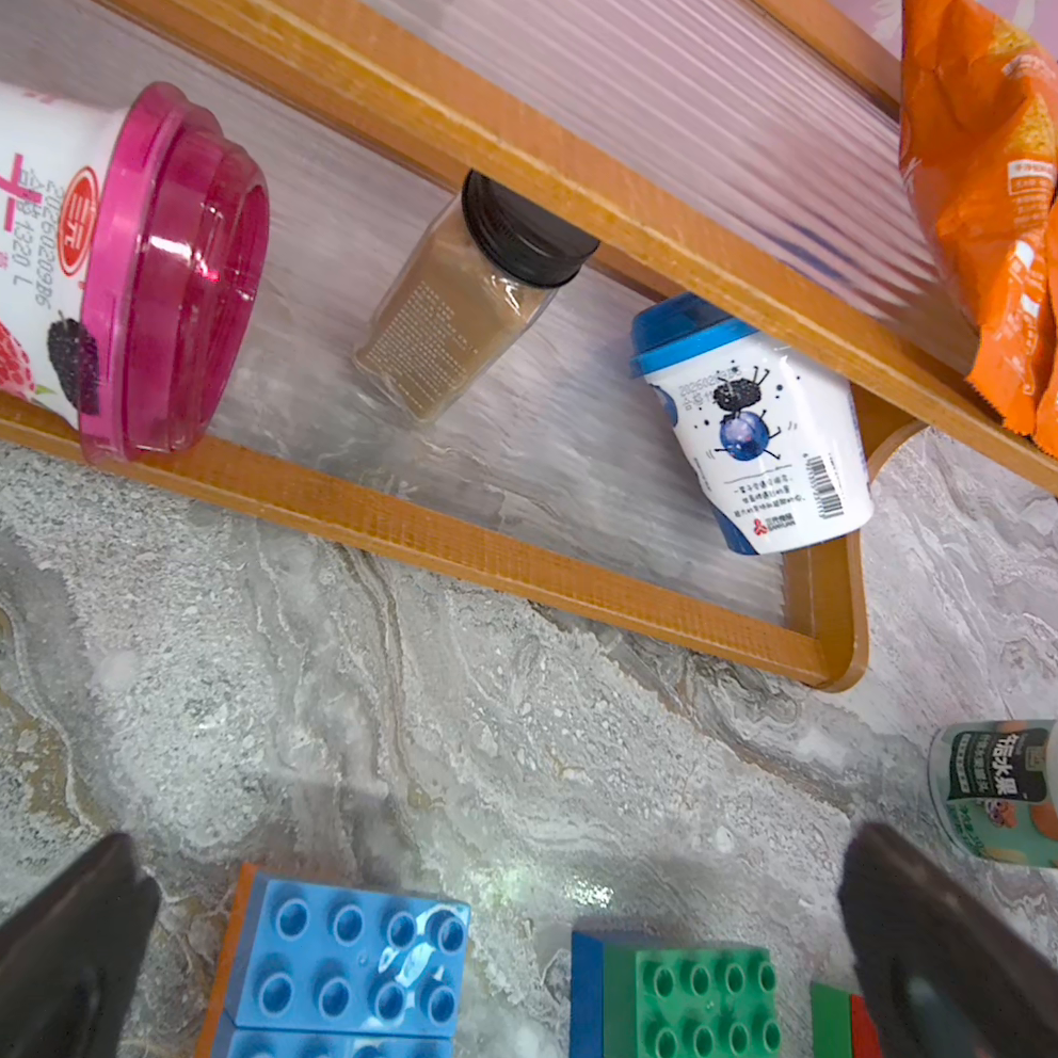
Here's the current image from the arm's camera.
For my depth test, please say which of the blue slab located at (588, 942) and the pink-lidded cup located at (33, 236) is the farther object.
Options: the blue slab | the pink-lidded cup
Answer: the blue slab
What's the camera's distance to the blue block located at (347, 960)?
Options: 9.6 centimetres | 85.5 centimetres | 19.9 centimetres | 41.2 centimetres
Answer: 19.9 centimetres
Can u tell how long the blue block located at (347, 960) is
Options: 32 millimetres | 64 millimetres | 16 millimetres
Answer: 64 millimetres
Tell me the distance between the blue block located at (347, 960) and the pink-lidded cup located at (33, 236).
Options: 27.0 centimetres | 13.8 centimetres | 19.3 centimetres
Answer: 19.3 centimetres
